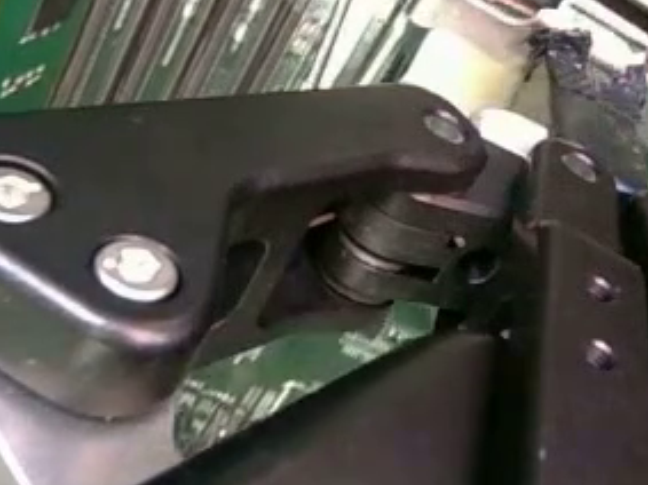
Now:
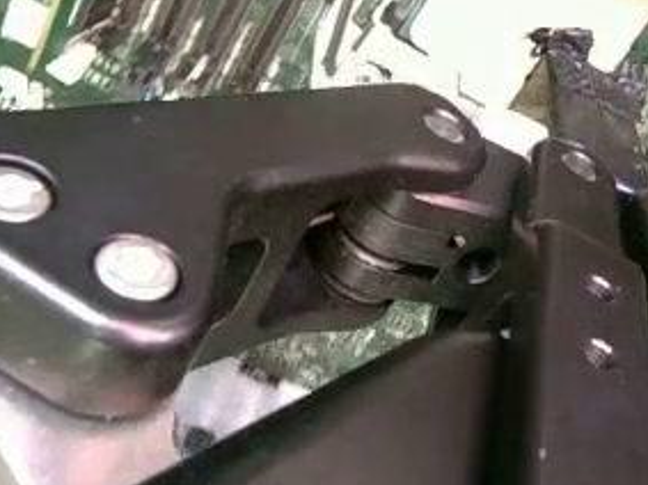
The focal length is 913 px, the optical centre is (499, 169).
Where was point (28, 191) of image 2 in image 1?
on the gripper
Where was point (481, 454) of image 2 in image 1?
on the gripper
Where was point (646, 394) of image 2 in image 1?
on the gripper
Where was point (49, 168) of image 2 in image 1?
on the gripper
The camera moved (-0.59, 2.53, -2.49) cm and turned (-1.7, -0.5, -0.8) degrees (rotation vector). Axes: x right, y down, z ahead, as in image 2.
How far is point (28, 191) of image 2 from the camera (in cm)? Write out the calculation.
Same point in image 1: it moves with the camera, so can't triangulate
Depth by eye ≈ 7.1 cm
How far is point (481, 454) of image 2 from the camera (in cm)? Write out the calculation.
Same point in image 1: it moves with the camera, so can't triangulate
Depth by eye ≈ 7.5 cm
